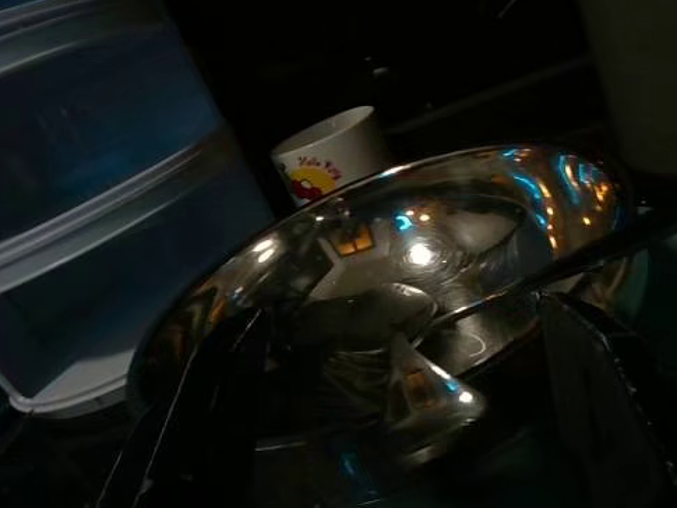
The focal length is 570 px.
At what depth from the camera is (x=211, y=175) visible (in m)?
0.396

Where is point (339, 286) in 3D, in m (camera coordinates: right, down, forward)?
(0.001, 0.013, 0.237)

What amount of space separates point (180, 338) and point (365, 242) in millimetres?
85

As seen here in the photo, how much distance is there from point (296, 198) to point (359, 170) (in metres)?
0.053

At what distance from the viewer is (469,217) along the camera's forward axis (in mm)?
226

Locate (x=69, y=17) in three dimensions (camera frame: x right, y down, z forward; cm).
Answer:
(-15.8, -13.9, 33.0)

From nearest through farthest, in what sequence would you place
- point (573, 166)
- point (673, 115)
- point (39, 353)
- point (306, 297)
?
point (573, 166), point (306, 297), point (673, 115), point (39, 353)

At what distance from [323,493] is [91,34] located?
31.9 centimetres

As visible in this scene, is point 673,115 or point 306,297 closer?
point 306,297

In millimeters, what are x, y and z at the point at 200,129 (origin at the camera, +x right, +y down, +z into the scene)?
(-112, -102, 459)

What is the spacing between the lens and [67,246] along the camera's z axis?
0.341m

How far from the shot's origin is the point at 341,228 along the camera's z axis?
25.3 centimetres

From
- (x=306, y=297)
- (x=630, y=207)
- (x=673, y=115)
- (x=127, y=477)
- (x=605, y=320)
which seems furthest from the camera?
(x=673, y=115)

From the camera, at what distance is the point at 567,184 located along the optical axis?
0.188 metres

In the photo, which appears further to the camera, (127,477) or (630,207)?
(630,207)

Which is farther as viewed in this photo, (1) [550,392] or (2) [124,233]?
(2) [124,233]

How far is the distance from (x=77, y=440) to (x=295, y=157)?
9.01 inches

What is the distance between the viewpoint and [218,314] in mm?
234

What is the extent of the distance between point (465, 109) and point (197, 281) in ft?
0.937

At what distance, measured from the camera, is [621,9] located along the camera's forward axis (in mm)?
293

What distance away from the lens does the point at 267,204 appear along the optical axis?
0.505 meters

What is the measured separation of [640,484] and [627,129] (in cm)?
32.0

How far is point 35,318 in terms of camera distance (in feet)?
1.352
